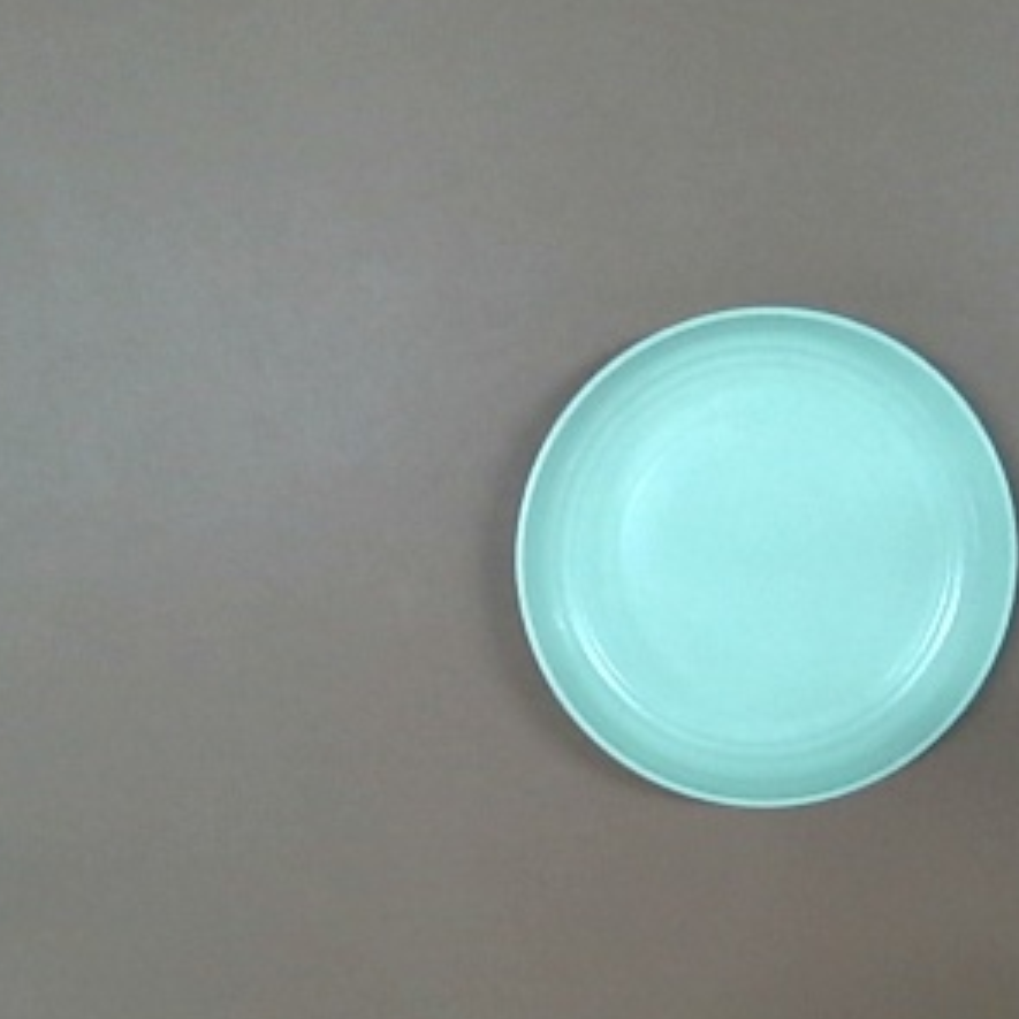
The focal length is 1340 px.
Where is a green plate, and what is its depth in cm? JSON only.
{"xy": [768, 526], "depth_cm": 55.1}
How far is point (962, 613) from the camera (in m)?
0.549
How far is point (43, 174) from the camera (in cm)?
52.7
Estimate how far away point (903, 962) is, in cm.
58.6
